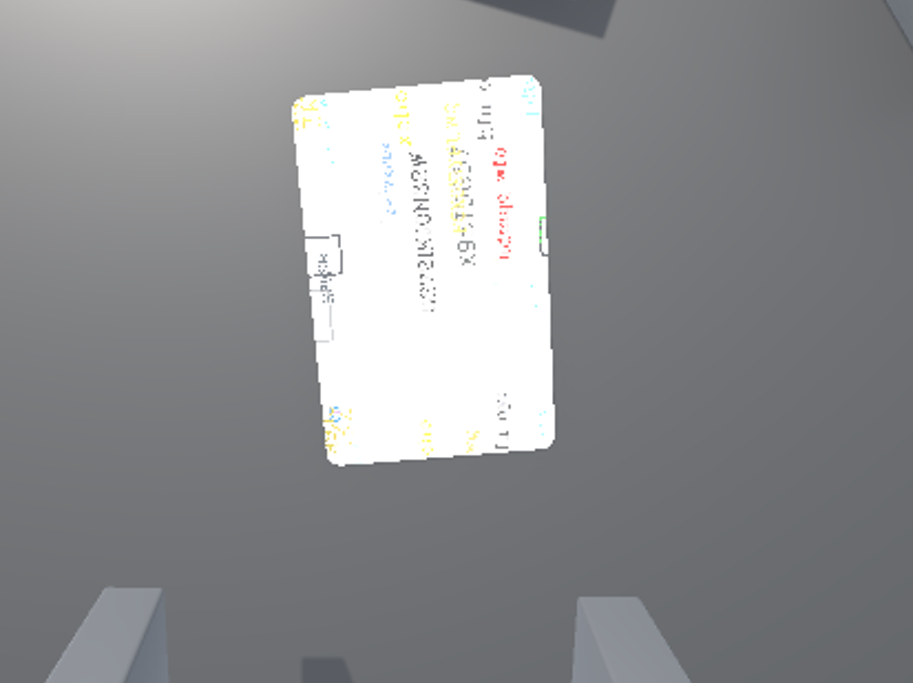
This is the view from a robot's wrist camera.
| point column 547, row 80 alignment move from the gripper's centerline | 3.8 centimetres to the right and 8.4 centimetres up. |
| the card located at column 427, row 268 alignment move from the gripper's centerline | 1.3 centimetres to the right and 4.3 centimetres up. |
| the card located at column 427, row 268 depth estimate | 20.9 centimetres. |
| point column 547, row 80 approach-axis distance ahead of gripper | 8.6 centimetres. |
